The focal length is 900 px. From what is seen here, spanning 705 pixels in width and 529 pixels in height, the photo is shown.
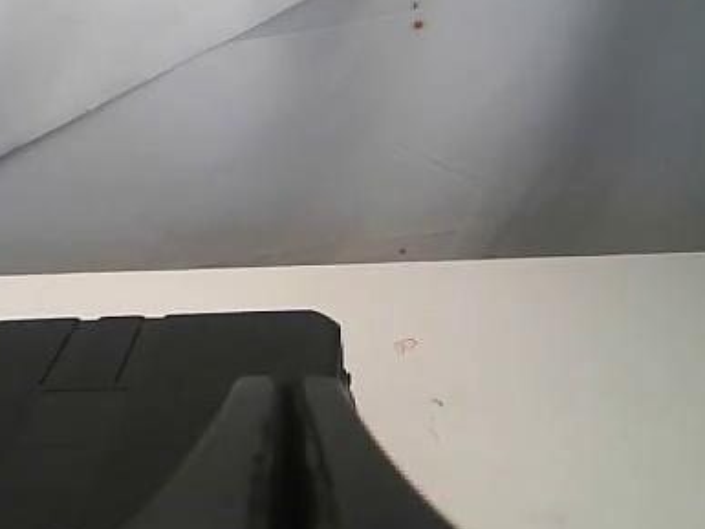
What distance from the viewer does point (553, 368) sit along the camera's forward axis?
1.858ft

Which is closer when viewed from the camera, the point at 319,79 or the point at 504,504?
the point at 504,504

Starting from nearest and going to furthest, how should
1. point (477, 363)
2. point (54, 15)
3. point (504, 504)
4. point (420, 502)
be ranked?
point (420, 502)
point (504, 504)
point (477, 363)
point (54, 15)

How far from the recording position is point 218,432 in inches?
3.86

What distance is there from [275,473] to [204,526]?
0.055 feet

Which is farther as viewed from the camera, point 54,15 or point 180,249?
point 180,249

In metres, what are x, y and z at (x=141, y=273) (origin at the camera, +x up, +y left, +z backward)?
(-0.007, 0.167, -0.704)

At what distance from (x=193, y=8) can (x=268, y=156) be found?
171 mm

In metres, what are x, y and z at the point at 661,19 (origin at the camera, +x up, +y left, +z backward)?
(0.239, -0.299, -0.906)

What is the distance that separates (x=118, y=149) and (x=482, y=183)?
39.0 centimetres

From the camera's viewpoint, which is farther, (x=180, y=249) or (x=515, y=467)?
(x=180, y=249)

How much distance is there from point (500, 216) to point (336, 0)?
0.960 ft

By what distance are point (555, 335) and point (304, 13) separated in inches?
17.76

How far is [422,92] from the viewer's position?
3.054 ft

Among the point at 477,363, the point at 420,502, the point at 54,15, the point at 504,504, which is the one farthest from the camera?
the point at 54,15

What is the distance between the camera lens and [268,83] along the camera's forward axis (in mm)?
919

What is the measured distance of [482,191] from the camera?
98.0 centimetres

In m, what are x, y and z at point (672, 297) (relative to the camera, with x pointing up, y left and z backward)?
(-0.022, -0.219, -0.649)

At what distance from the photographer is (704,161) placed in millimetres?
971

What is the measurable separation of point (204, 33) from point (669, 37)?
457mm

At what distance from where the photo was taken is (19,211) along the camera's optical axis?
964 mm

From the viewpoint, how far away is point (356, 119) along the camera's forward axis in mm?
941

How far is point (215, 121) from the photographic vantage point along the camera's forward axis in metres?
0.933
